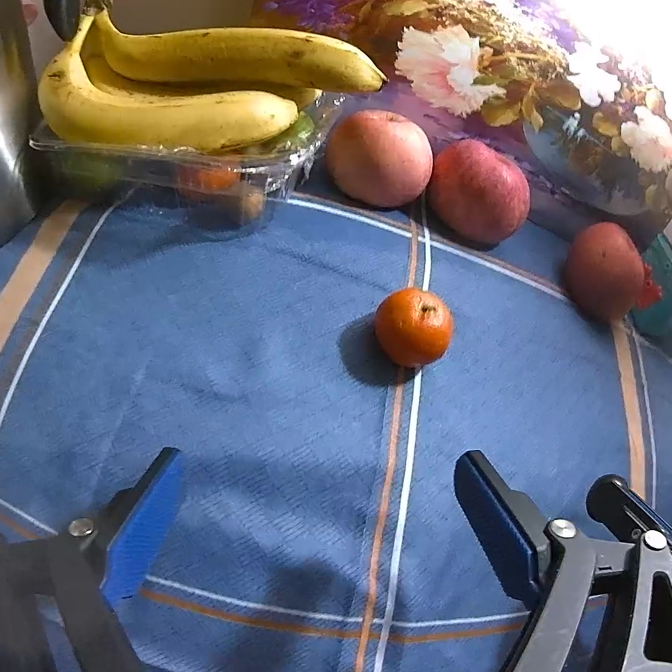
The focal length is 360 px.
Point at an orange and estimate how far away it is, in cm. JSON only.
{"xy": [413, 320], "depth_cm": 16.6}
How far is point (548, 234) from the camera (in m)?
0.282
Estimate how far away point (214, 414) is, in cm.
15.5
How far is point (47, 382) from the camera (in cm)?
14.2
